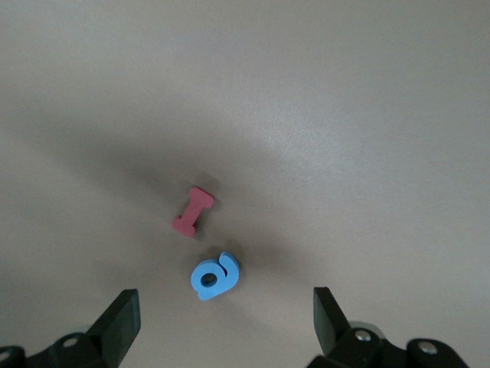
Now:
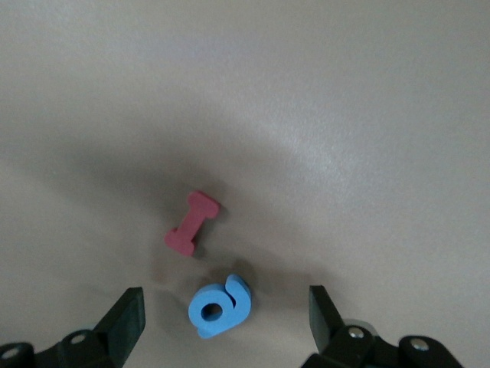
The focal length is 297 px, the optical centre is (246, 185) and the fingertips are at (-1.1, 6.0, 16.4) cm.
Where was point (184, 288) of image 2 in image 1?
[187, 261]
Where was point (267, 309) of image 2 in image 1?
[252, 277]
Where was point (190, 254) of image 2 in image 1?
[191, 235]
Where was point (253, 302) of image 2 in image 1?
[241, 272]
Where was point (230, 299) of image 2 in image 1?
[223, 270]
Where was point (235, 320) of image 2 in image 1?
[227, 286]
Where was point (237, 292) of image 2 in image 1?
[228, 265]
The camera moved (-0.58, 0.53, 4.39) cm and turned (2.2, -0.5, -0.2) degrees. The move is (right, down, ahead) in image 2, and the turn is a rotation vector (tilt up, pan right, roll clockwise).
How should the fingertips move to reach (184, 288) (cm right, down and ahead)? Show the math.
In image 1: (187, 261)
Lens distortion: small
With the camera's turn undone = (187, 261) rotated by (-2.2, 0.5, 0.2) degrees = (189, 273)
Parallax in y = 273 - 288 = -15 px
Pixels from centre = 273 - 185 = 88 px
Depth = (focal length · move down - pixels from centre · move ahead) / parallax = (297 · 0.53 - 88 · 4.39) / (-15) = (157.41 - 386.32) / (-15) = -228.91 / (-15) = 15.3 cm
Right of the camera = (x - centre x) · depth / focal length = (184 - 246) · 15.3 / 297 = -3.2 cm
Down from the camera = (y - centre y) · depth / focal length = (288 - 185) · 15.3 / 297 = 5.3 cm
Offset = (right, down, depth) - fingertips = (-3.2, 5.3, 15.3) - (-1.1, 6.0, 16.4) = (-2.1, -0.7, -1.1) cm
Between the fingers? maybe
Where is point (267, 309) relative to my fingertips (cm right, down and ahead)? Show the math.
In image 1: (252, 277)
Lens distortion: small
With the camera's turn undone = (252, 277) rotated by (-2.2, 0.5, 0.2) degrees = (254, 290)
Parallax in y = 290 - 309 = -19 px
Pixels from centre = 290 - 185 = 105 px
Depth = (focal length · move down - pixels from centre · move ahead) / parallax = (297 · 0.53 - 105 · 4.39) / (-19) = (157.41 - 460.95) / (-19) = -303.54 / (-19) = 16.0 cm
Right of the camera = (x - centre x) · depth / focal length = (267 - 246) · 16.0 / 297 = 1.1 cm
Down from the camera = (y - centre y) · depth / focal length = (309 - 185) · 16.0 / 297 = 6.7 cm
Offset = (right, down, depth) - fingertips = (1.1, 6.7, 16.0) - (-1.1, 6.0, 16.4) = (2.2, 0.7, -0.4) cm
Between the fingers? maybe
